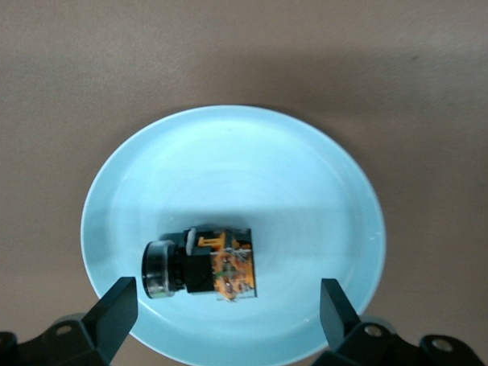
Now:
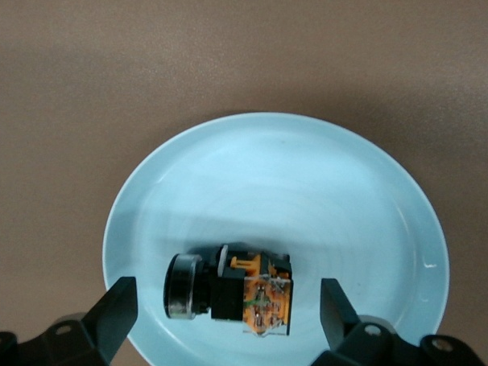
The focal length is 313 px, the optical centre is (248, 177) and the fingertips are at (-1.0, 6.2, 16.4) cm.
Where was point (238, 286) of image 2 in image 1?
[206, 261]
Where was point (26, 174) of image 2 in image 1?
out of view
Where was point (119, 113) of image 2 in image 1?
[77, 121]
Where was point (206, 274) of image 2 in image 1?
[177, 255]
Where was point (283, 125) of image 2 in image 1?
[227, 115]
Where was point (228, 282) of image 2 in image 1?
[197, 259]
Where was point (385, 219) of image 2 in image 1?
[329, 187]
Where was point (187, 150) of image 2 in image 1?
[144, 148]
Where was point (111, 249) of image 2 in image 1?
[89, 245]
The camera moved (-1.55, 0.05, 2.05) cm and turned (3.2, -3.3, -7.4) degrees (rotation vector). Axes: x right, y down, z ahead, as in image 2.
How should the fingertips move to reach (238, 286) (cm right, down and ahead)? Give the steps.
In image 1: (206, 261)
Lens distortion: small
Without the rotation = (206, 261) rotated by (-3.2, 3.3, 7.4) degrees = (212, 274)
Parallax in x = 212 - 238 = -26 px
Pixels from centre = 212 - 248 = -36 px
Depth = (focal length * move right - pixels from centre * move ahead) / parallax = (313 * (-1.55) - (-36) * 2.05) / (-26) = (-485.15 - (-73.8)) / (-26) = -411.35 / (-26) = 15.8 cm
Right of the camera = (x - centre x) * depth / focal length = (238 - 248) * 15.8 / 313 = -0.5 cm
Down from the camera = (y - centre y) * depth / focal length = (286 - 177) * 15.8 / 313 = 5.5 cm
From the fingertips = (right, down, depth) - fingertips = (-0.5, 5.5, 15.8) - (-1.0, 6.2, 16.4) = (0.5, -0.7, -0.6) cm
Would closing now pinch that exact spot? yes
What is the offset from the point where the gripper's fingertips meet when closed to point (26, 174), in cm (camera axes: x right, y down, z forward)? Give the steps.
In image 1: out of view, so can't triangulate
Depth: about 19.0 cm
Right of the camera = (x - centre x) * depth / focal length = (26 - 248) * 19.0 / 313 = -13.5 cm
Down from the camera = (y - centre y) * depth / focal length = (174 - 177) * 19.0 / 313 = -0.2 cm
From the fingertips = (right, down, depth) - fingertips = (-13.5, -0.2, 19.0) - (-1.0, 6.2, 16.4) = (-12.5, -6.4, 2.6) cm
Would closing now pinch that exact spot? no
